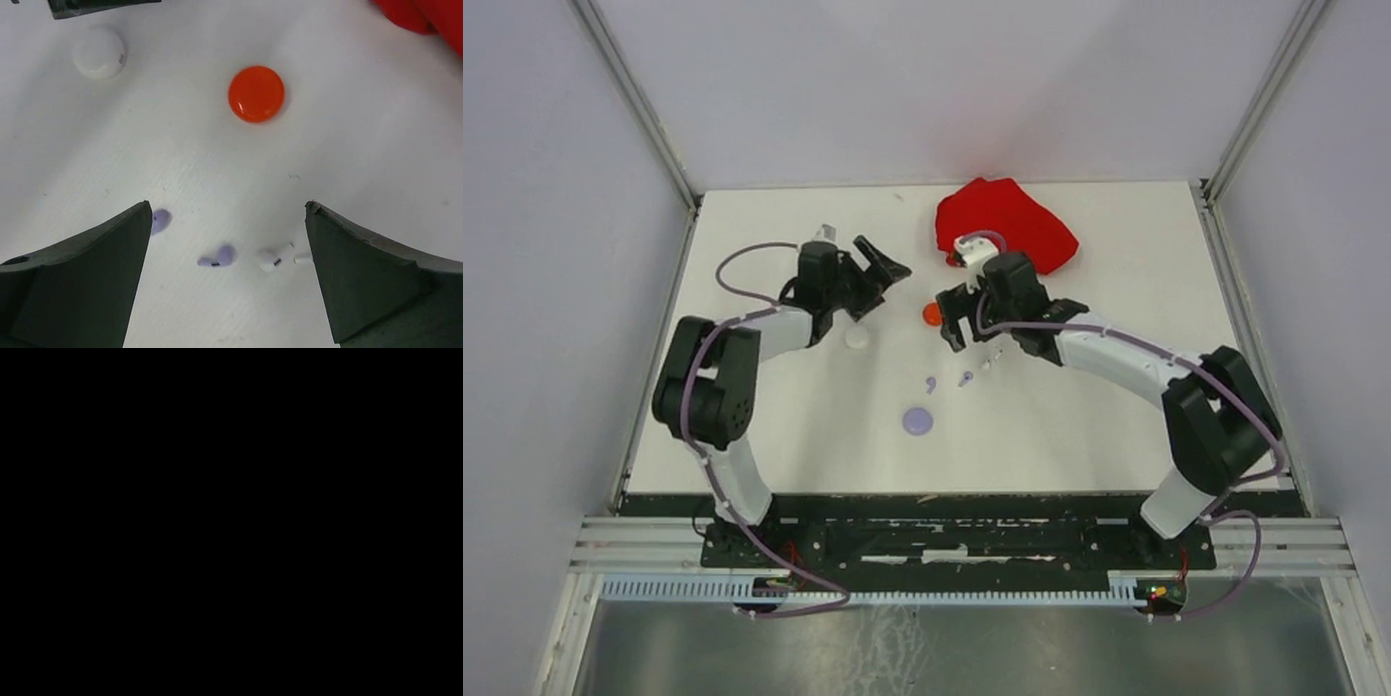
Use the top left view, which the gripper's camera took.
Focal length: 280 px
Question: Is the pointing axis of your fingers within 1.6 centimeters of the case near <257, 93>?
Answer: No

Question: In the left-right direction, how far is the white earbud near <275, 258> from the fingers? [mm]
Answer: Right by 39 millimeters

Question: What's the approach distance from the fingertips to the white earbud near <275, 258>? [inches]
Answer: 0.6 inches

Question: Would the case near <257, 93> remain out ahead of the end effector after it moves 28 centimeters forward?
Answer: No

